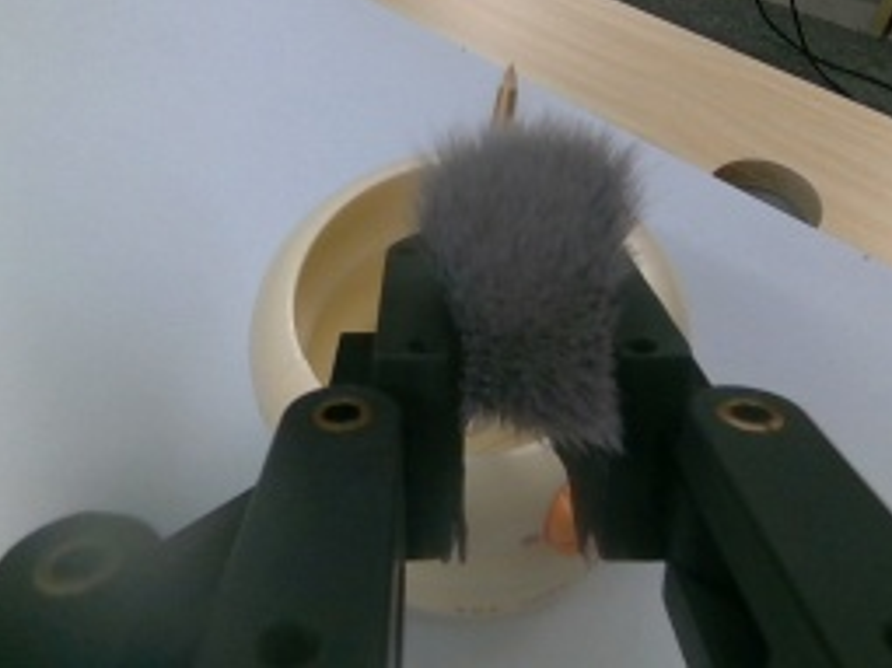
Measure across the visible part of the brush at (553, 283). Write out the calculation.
Real size ≈ 2.1 cm
Endpoints: (440, 273), (621, 289)
Size in pixels = √((621 - 440)² + (289 - 273)²) = 182 px
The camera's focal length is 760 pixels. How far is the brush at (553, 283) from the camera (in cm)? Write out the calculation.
Depth = focal length × real size / size in pixels = 760 × 2.1 / 182 = 8.8 cm
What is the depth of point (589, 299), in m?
0.081
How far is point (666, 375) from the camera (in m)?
0.076
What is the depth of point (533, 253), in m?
0.085
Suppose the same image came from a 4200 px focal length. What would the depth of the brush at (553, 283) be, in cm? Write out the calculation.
Depth = focal length × real size / size in pixels = 4200 × 2.1 / 182 = 48.5 cm
